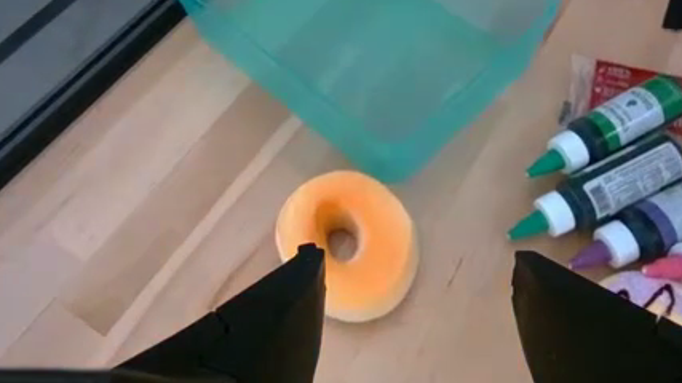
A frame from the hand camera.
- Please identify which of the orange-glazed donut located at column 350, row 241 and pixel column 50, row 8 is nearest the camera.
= orange-glazed donut located at column 350, row 241
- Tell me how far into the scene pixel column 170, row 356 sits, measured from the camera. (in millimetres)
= 62
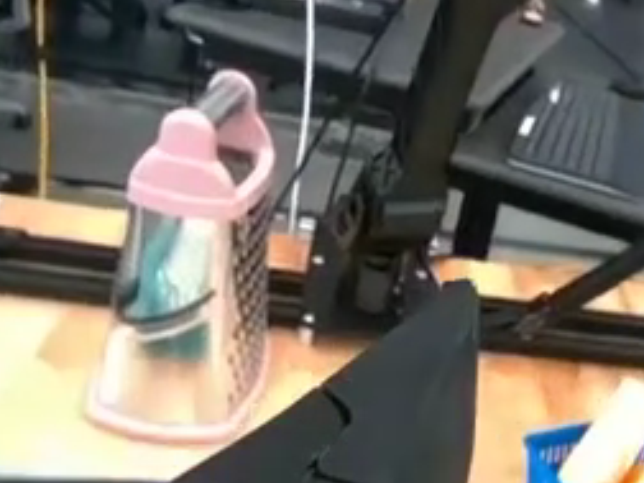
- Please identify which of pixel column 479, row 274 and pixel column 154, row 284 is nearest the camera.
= pixel column 154, row 284
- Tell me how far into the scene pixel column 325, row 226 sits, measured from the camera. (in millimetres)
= 874
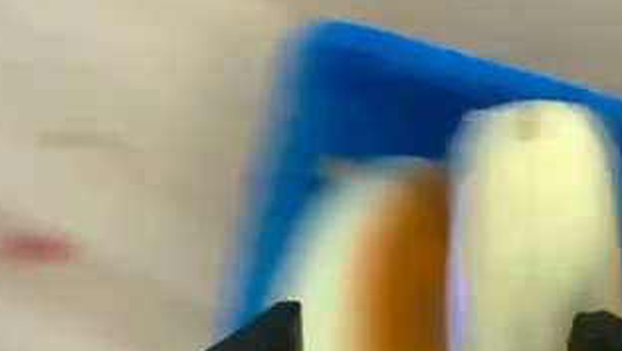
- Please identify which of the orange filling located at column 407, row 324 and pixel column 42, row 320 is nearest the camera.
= orange filling located at column 407, row 324
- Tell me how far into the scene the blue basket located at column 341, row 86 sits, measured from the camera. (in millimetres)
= 187
